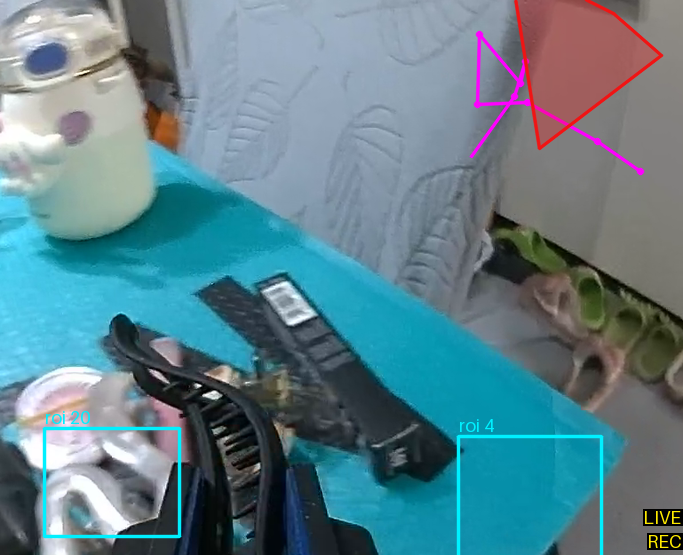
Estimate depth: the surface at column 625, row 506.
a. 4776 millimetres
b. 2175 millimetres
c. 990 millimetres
c
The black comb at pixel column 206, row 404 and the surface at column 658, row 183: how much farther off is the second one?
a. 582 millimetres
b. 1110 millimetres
b
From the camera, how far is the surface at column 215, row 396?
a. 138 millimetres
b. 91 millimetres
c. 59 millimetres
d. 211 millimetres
a
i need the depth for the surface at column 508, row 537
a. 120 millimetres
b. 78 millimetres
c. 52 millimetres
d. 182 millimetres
d
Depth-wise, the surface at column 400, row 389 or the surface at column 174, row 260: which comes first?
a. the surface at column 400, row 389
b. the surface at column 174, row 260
a
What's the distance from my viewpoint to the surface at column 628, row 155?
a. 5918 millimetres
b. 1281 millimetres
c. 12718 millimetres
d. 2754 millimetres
b
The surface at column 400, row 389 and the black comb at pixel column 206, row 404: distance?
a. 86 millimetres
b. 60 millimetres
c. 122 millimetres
c
